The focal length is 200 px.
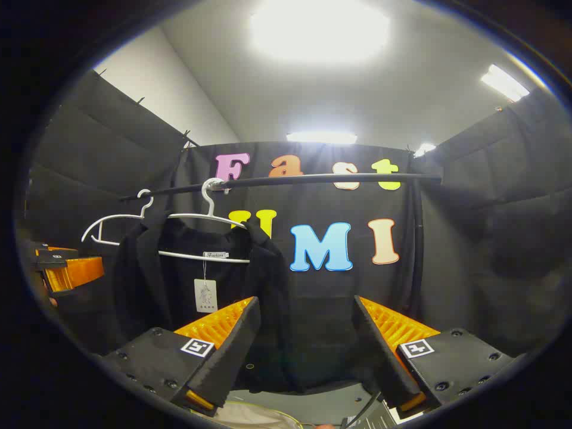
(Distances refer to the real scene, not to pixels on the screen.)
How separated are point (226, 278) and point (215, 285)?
0.104ft

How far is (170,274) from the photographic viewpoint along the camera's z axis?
33.6cm

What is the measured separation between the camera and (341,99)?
2061mm

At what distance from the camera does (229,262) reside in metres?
0.402

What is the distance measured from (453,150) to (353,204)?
2.452 feet

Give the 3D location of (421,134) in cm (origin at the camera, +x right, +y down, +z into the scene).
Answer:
(216.6, -152.6, 229.9)

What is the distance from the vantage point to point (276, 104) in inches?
91.54

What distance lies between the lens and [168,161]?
47.93 inches

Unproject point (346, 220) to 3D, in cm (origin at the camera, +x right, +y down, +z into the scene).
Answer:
(34.4, 3.6, 105.1)

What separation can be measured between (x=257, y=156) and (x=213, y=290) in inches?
45.54

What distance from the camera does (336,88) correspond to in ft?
6.178

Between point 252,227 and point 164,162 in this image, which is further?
point 164,162

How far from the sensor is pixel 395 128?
238.0cm

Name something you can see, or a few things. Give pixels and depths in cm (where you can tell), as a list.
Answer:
- hamper [250, 416]
- paper tag [205, 295]: 36.4 cm

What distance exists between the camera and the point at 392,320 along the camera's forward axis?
0.291 ft

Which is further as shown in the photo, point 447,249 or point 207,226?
point 207,226

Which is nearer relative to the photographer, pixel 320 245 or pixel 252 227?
pixel 252 227

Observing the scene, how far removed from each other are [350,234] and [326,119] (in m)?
2.349
